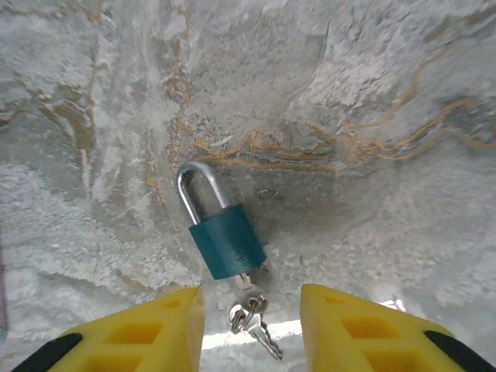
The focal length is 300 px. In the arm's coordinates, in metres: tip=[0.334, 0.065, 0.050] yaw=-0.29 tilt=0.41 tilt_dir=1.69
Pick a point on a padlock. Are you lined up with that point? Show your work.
Padlock: pixel (226, 239)
Spot straight below the gripper: (265, 265)
Error right in the picture ≈ -0.013 m
Error up in the picture ≈ 0.014 m
Picture right, in the arm's axes = (cos(yaw), sin(yaw)) = (cos(-0.29), sin(-0.29)) = (0.958, -0.286)
Picture up, in the arm's axes = (-sin(yaw), cos(yaw)) = (0.286, 0.958)
Move = error right * picture right + error up * picture up = -0.013 * (0.958, -0.286) + 0.014 * (0.286, 0.958) = (-0.008, 0.017) m
Target = tip + move = (0.334, 0.065) + (-0.008, 0.017) = (0.326, 0.082) m
Length of the move = sqrt((-0.008)^2 + 0.017^2) = 0.019 m
Lined up (within 0.02 m)? 0.019 < 0.02, so yes
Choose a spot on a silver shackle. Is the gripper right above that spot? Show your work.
Silver shackle: pixel (190, 167)
Spot straight below the gripper: (265, 265)
Error right in the picture ≈ -0.030 m
Error up in the picture ≈ 0.042 m
Picture right, in the arm's axes = (cos(yaw), sin(yaw)) = (cos(-0.29), sin(-0.29)) = (0.958, -0.286)
Picture up, in the arm's axes = (-sin(yaw), cos(yaw)) = (0.286, 0.958)
Move = error right * picture right + error up * picture up = -0.030 * (0.958, -0.286) + 0.042 * (0.286, 0.958) = (-0.017, 0.049) m
Target = tip + move = (0.334, 0.065) + (-0.017, 0.049) = (0.317, 0.114) m
Length of the move = sqrt((-0.017)^2 + 0.049^2) = 0.052 m
Lined up (within 0.02 m)? 0.052 >= 0.02, so no
